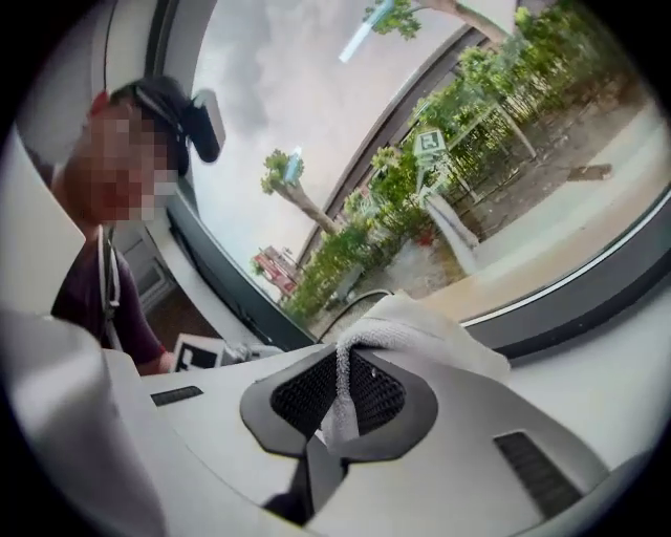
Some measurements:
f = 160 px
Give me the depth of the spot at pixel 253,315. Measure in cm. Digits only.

67.4

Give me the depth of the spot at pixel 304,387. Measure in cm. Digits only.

6.7

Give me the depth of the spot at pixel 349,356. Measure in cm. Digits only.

9.4

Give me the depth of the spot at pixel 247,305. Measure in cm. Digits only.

67.9

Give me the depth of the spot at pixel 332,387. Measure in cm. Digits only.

9.2

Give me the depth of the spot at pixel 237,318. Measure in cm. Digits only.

129.1

